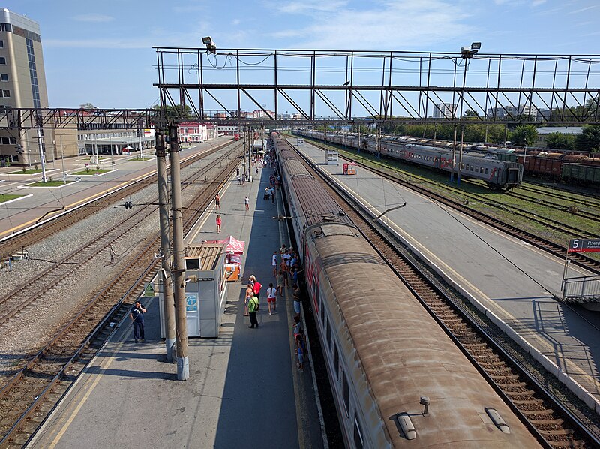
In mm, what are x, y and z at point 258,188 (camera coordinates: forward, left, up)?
(46625, 4427, 3869)

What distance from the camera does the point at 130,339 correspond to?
14023 mm

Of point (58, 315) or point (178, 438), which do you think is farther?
point (58, 315)

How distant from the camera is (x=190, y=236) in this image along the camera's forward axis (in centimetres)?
2630

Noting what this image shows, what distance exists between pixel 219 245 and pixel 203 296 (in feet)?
9.81

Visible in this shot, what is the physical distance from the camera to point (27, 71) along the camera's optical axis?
6419cm

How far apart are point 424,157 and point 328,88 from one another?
4115cm

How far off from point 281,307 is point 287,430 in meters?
6.79

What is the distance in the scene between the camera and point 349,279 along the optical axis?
35.9 ft

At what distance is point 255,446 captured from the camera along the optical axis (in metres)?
9.24

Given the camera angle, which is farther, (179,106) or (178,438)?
(179,106)

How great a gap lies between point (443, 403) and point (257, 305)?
9048mm

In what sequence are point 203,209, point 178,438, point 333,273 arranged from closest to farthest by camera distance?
point 178,438
point 333,273
point 203,209

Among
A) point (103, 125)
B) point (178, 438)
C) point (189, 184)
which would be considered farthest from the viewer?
point (189, 184)

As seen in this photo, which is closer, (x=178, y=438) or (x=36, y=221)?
(x=178, y=438)

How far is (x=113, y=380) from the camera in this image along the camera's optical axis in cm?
1171

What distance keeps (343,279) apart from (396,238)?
619 inches

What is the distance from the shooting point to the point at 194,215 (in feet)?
104

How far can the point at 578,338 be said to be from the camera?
14211 millimetres

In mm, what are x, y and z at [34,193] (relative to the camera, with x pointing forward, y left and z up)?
(42000, 25472, 2982)

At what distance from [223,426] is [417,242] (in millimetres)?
17871

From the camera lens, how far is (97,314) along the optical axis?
15.8 meters

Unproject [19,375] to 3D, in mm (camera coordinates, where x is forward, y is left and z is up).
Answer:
(11719, 7488, -4020)
